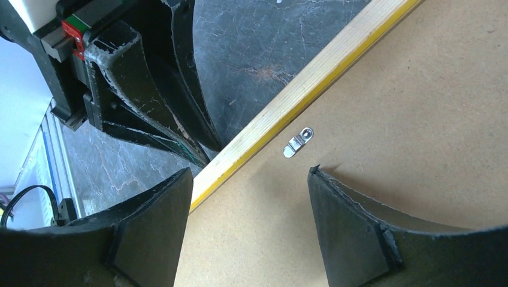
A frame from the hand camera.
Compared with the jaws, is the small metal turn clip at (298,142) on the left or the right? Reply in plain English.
The small metal turn clip at (298,142) lies to the gripper's right.
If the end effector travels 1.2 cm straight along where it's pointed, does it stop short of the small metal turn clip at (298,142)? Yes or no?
yes
